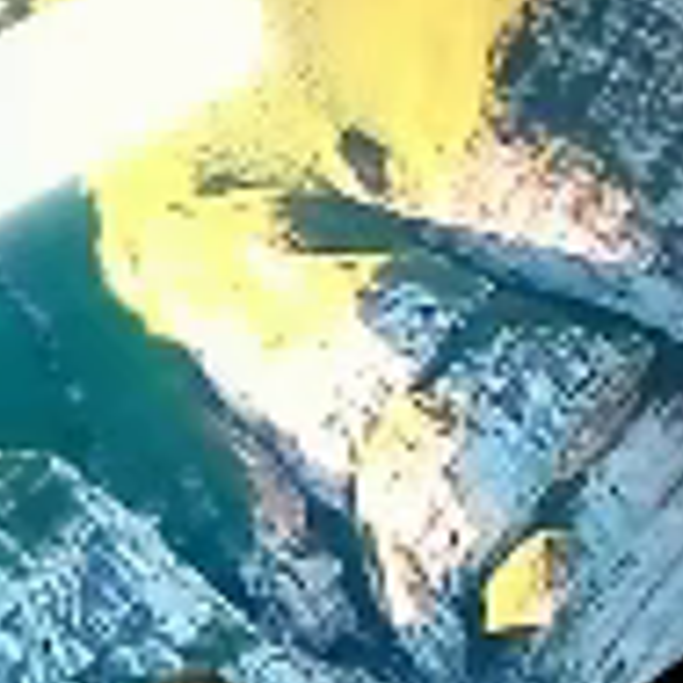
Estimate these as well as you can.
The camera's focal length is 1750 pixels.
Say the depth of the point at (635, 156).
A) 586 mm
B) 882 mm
A
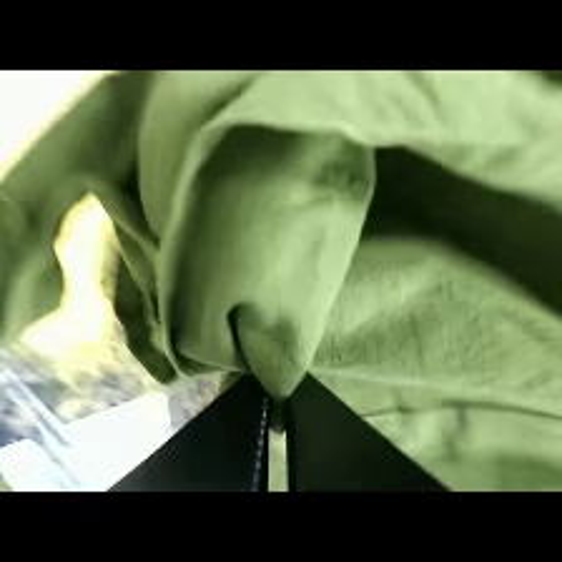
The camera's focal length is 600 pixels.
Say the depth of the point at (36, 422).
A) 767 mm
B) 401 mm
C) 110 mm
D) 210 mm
D
